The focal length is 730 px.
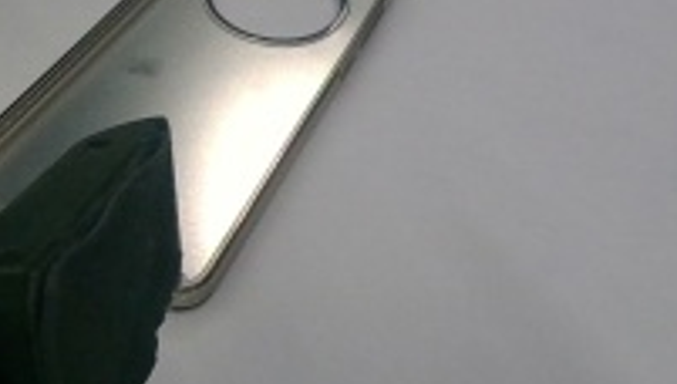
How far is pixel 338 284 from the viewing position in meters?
0.207

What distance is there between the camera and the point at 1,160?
218 millimetres

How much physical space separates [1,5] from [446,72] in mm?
158

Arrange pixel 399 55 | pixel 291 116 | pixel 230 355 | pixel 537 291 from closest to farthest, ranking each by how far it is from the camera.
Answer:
pixel 230 355 → pixel 537 291 → pixel 291 116 → pixel 399 55

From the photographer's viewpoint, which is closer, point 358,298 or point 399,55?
point 358,298

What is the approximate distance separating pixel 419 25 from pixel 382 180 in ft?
0.263

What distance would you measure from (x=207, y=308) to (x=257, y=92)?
0.264 ft

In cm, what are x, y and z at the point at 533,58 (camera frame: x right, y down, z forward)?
(7.6, -5.2, 27.6)

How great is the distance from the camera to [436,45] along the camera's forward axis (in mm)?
273

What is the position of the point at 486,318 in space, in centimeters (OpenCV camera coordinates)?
(4.2, 3.5, 20.6)

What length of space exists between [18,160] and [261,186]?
0.070 meters

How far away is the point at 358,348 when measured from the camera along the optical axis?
0.646 feet

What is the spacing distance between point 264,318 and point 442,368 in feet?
0.159

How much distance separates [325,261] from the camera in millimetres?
211

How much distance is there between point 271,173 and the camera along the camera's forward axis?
0.223 meters

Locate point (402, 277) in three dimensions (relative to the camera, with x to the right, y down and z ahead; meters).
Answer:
(0.019, 0.024, 0.211)

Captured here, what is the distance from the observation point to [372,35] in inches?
10.72

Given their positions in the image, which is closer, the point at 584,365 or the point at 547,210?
the point at 584,365

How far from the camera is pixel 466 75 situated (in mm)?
265

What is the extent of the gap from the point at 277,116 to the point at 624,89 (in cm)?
13.4

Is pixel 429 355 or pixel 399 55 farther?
pixel 399 55

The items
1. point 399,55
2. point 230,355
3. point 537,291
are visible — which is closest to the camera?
point 230,355

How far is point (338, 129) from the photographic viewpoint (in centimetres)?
24.1
